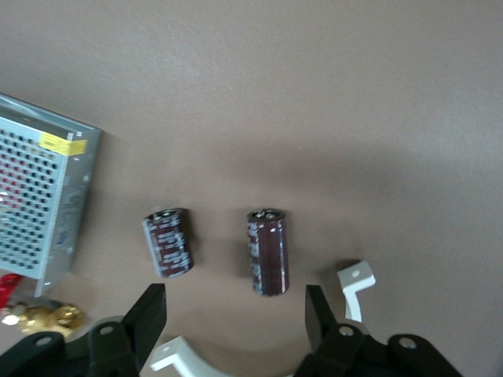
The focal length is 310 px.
the dark brown electrolytic capacitor @ (x=266, y=223) left or right of hand:
Right
EE vertical move in image to aim at the dark brown electrolytic capacitor @ (x=266, y=223):
Up
forward distance from the fingertips along the tool axis to the dark brown electrolytic capacitor @ (x=266, y=223):
0.058 metres
